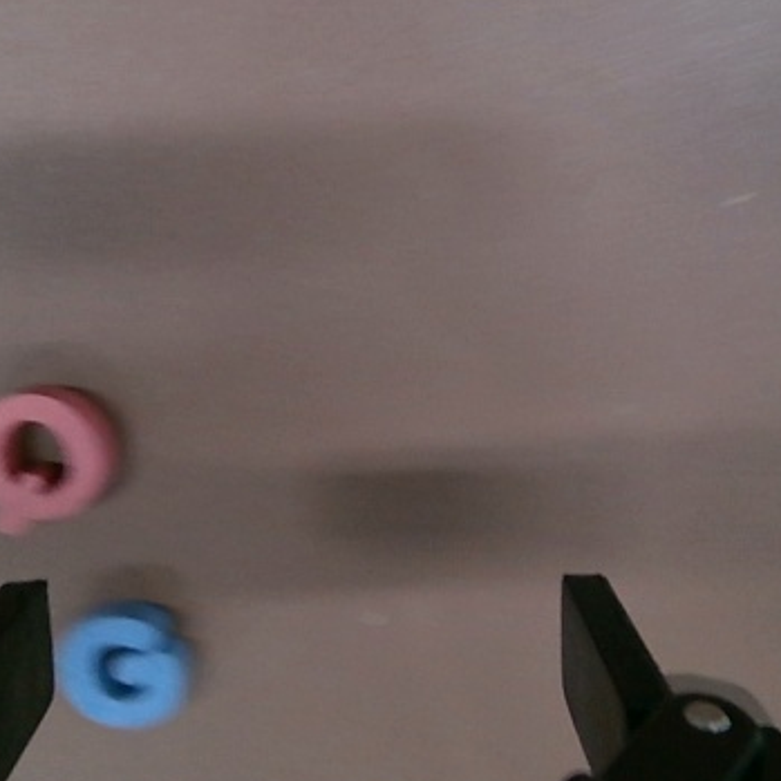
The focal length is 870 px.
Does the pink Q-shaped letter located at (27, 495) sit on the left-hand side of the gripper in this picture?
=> Yes
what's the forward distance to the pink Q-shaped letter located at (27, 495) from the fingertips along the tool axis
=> 1.8in
